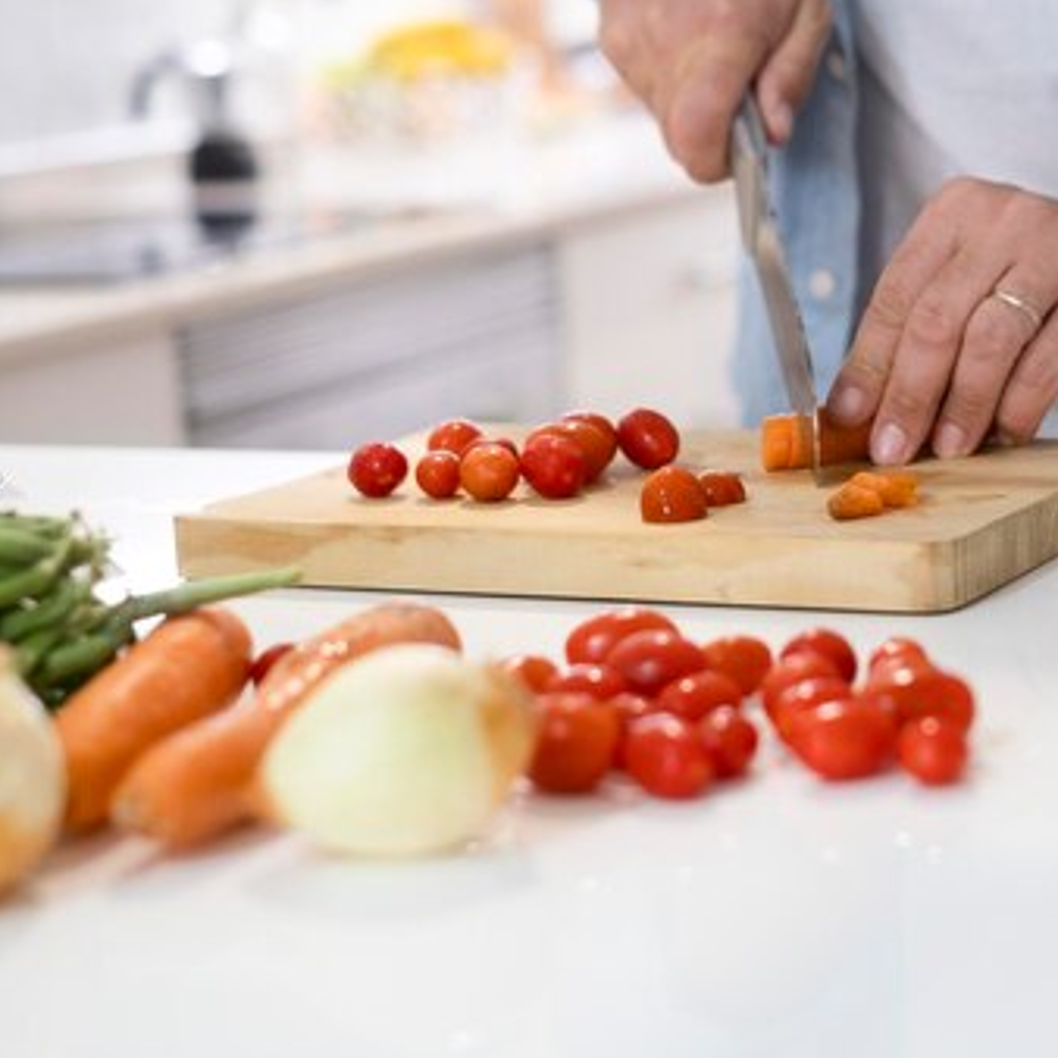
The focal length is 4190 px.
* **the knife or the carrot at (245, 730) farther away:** the knife
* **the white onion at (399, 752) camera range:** 4.3 ft
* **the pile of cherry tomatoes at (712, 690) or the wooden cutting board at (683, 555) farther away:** the wooden cutting board
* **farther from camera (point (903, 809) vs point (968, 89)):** point (968, 89)
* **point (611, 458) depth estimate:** 6.2 ft
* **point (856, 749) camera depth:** 4.6 ft
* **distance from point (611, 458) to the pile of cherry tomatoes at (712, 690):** 1.5 ft
